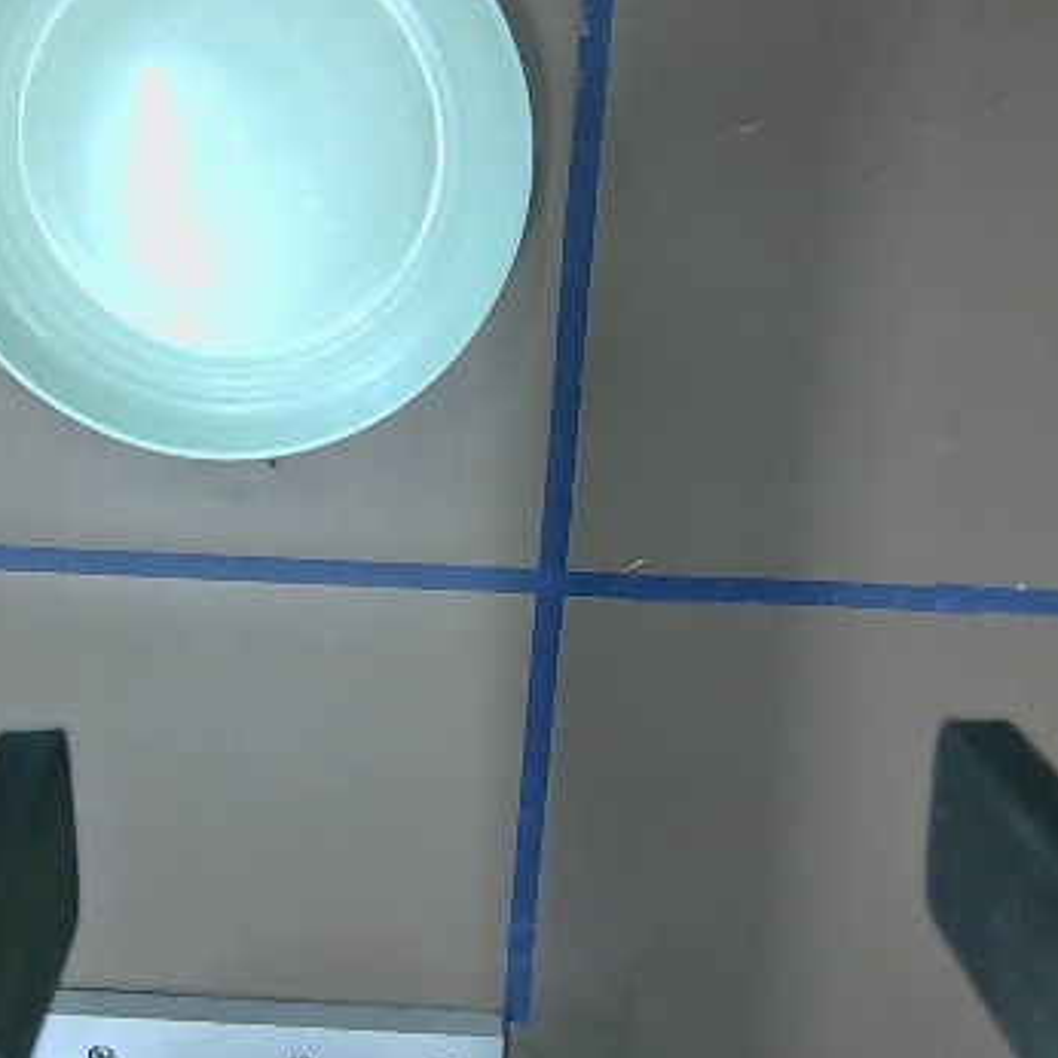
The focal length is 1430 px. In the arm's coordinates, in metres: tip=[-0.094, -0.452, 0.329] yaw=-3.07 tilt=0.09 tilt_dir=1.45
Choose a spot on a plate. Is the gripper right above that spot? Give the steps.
Plate: pixel (221, 90)
Going straight down, the gripper lands at: (470, 246)
Offset right in the image ≈ -0.079 m
Offset up in the image ≈ 0.050 m
Image right, in the arm's axes = (cos(yaw), sin(yaw)) = (cos(-3.07), sin(-3.07)) = (-0.997, -0.072)
Image up, in the arm's axes = (-sin(yaw), cos(yaw)) = (0.072, -0.997)
Move = offset right * image right + offset up * image up = -0.079 * (-0.997, -0.072) + 0.050 * (0.072, -0.997) = (0.082, -0.044) m
Target = tip + move = (-0.094, -0.452) + (0.082, -0.044) = (-0.012, -0.496) m
Distance to move = sqrt(0.082^2 + (-0.044)^2) = 0.093 m
Lined up (within 0.02 m)? 0.093 >= 0.02, so no
